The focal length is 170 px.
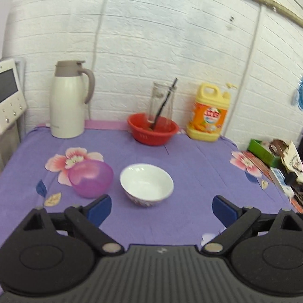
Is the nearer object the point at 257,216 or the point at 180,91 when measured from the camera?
the point at 257,216

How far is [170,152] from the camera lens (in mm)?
571

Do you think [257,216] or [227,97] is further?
[227,97]

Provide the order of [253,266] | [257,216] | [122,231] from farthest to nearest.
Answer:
[122,231] > [257,216] > [253,266]

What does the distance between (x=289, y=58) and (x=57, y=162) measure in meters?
1.199

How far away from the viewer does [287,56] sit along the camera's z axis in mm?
643

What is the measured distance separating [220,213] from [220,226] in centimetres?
26.5

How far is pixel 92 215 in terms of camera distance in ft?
0.343

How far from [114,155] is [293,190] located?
82.8cm

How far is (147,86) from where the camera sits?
642mm

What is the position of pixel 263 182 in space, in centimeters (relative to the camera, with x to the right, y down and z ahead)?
(36.9, 10.1, 48.5)

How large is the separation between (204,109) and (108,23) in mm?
486

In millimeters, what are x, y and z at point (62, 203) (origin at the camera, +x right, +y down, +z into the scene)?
(-186, 106, 315)

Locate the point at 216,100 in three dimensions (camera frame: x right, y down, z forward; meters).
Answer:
(0.245, -0.196, 0.612)

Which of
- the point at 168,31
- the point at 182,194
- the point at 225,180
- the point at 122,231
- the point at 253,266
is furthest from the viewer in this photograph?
the point at 168,31

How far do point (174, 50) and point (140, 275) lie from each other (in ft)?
2.256

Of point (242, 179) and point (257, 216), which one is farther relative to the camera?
point (242, 179)

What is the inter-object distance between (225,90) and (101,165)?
55.8 centimetres

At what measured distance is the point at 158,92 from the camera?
20.47 inches

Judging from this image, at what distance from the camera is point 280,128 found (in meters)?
0.917

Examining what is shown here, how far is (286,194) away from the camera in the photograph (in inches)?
21.97

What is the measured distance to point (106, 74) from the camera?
0.583 meters

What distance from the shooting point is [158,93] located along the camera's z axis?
522 millimetres
